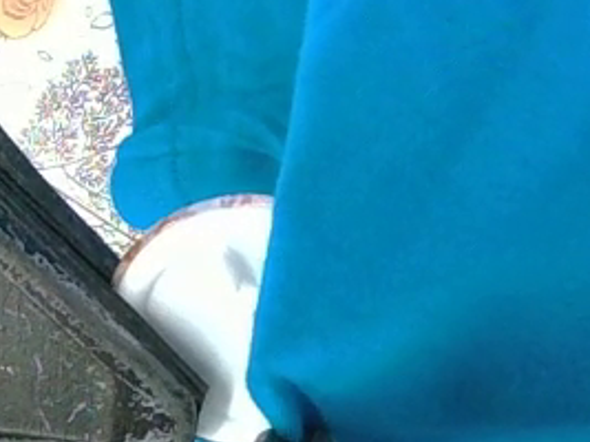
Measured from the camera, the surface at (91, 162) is 10 inches away.
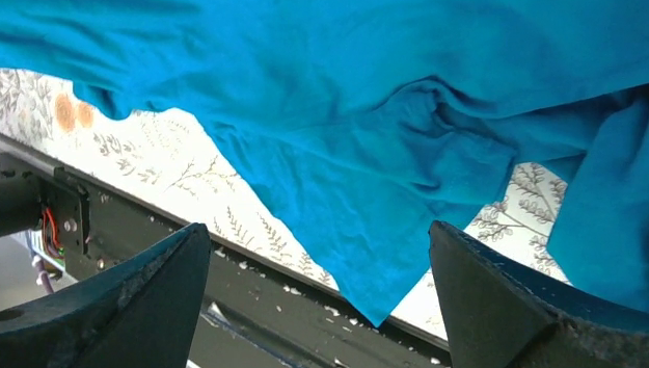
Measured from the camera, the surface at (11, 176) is 21 inches away.
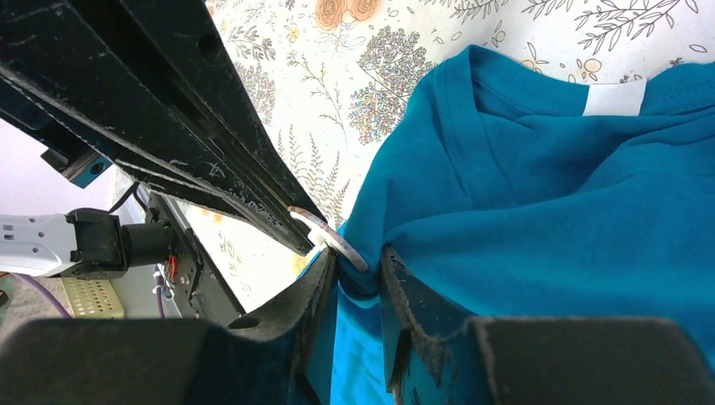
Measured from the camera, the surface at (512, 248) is 6 inches away.
